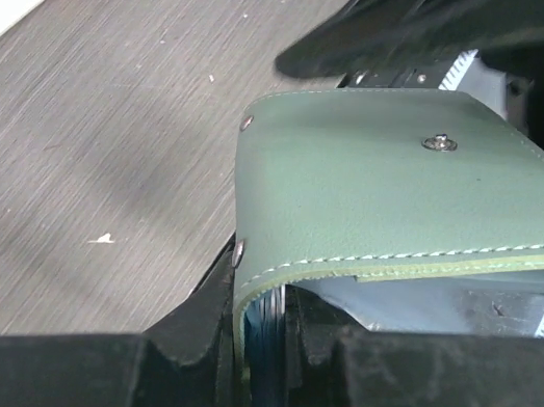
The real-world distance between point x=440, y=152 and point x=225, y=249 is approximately 364 mm.
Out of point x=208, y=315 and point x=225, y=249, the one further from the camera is point x=225, y=249.
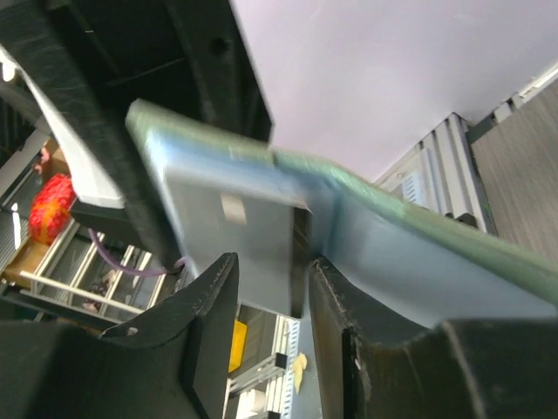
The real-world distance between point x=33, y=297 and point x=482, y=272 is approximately 4136 mm.
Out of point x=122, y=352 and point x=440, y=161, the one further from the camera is point x=440, y=161.
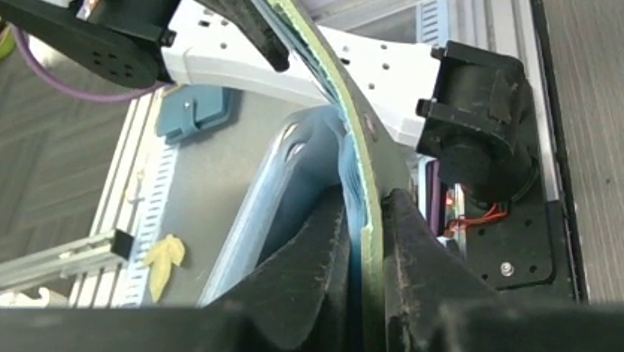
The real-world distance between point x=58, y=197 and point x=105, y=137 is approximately 277 mm.
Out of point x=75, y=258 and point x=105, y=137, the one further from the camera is point x=105, y=137.
